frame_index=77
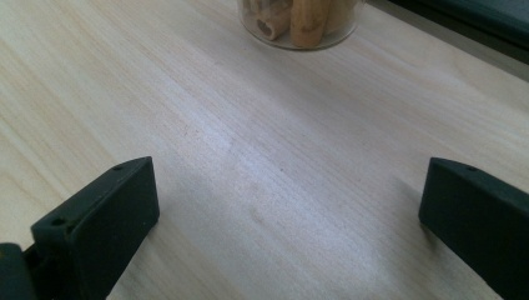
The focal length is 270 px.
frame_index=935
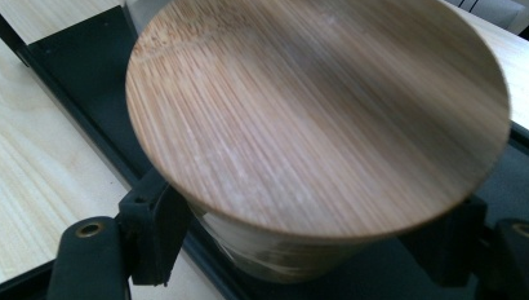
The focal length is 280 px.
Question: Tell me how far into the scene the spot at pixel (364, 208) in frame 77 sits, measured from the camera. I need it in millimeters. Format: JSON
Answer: {"result_mm": 98}

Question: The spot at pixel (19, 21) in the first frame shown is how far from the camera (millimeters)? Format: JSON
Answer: {"result_mm": 142}

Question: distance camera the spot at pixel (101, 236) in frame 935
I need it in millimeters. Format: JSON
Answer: {"result_mm": 61}

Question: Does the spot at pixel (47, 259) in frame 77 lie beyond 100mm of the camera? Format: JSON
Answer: {"result": false}

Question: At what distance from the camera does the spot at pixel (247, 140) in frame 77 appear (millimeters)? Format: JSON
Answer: {"result_mm": 110}

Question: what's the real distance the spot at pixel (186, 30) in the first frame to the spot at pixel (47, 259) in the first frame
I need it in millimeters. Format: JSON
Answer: {"result_mm": 121}

